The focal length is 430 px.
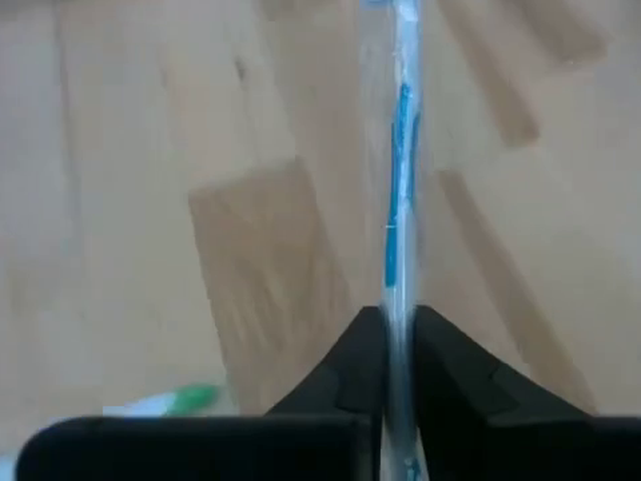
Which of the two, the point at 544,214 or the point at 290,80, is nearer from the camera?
the point at 544,214

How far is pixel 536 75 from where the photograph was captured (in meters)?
0.17

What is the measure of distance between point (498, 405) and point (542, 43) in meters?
0.17

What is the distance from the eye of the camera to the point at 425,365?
0.08 meters

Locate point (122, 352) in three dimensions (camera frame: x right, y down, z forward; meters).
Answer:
(-0.067, 0.038, 0.155)

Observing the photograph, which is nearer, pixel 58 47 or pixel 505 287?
pixel 505 287

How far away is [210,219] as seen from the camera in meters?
0.17

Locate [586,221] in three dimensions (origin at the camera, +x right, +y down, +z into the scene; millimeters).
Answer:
(94, -7, 144)

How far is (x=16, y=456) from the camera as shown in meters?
0.15

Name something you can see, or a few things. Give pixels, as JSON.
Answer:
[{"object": "blue toothbrush", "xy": [395, 201]}]

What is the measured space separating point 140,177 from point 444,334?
0.14 m

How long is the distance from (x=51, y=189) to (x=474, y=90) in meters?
0.17

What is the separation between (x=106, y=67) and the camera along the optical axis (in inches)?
8.02

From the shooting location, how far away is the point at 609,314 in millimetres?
132

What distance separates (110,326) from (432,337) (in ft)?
0.40

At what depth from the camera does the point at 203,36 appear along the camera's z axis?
201mm

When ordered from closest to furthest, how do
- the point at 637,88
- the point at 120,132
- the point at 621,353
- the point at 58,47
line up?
the point at 621,353 → the point at 637,88 → the point at 120,132 → the point at 58,47

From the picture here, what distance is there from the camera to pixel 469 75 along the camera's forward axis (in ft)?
0.57
